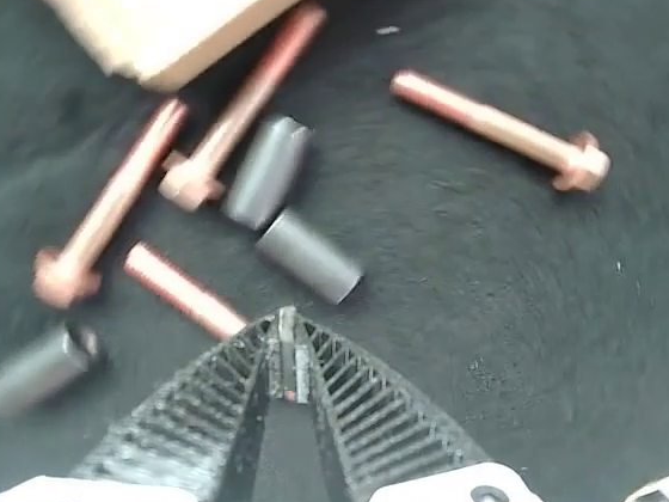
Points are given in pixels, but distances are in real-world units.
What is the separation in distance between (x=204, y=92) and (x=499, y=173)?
0.326 feet

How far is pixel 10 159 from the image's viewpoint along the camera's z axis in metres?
0.171

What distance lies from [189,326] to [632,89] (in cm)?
16.7

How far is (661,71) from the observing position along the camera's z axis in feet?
0.586

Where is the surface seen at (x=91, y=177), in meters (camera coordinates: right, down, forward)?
(-0.077, -0.023, 0.173)

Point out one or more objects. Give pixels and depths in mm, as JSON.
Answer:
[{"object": "long bolt", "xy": [246, 103], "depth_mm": 163}]

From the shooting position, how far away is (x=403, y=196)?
181 millimetres

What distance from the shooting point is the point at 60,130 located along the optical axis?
0.559 feet

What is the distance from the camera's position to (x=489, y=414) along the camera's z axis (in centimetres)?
19.8

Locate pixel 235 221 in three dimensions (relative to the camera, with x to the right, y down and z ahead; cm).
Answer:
(-3.2, -1.0, 17.7)

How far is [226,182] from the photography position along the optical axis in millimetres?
175

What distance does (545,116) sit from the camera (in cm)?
17.9

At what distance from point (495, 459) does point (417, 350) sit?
53 millimetres

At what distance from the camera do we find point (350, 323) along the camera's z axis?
188mm

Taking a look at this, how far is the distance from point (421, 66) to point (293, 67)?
4.1cm
